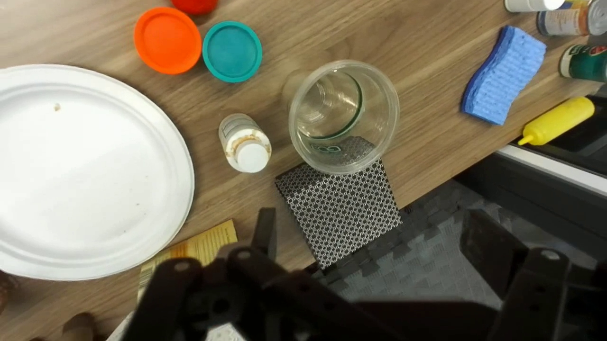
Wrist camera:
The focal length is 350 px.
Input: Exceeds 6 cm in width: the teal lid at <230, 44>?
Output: No.
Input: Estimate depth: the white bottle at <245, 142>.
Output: 29.7 cm.
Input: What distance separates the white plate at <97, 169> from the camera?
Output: 34.9 cm.
